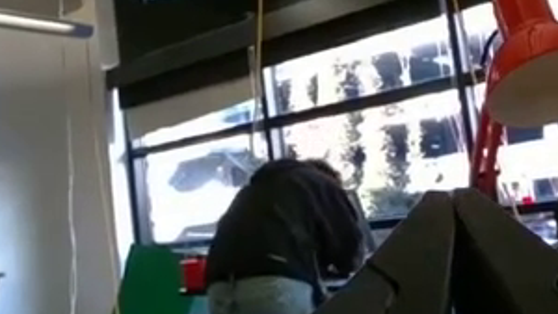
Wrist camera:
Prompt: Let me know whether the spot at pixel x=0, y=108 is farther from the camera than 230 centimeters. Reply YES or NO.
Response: YES.

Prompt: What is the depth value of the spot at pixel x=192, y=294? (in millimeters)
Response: Around 2890 millimeters.

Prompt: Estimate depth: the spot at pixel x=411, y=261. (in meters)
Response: Around 0.074 meters.

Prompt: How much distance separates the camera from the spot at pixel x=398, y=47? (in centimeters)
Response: Around 358.2 centimeters.

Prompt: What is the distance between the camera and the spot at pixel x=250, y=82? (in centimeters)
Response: Around 431.8 centimeters.

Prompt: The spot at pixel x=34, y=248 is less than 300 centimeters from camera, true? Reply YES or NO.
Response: NO.

